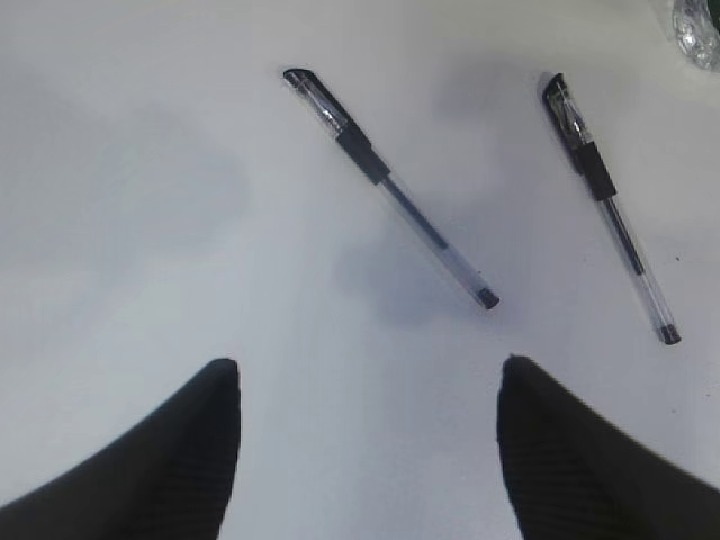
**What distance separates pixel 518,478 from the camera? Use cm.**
10.8

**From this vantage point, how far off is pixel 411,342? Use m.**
0.269

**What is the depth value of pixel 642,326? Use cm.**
29.1

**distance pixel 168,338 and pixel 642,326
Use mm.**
237

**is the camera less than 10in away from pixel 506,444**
Yes.

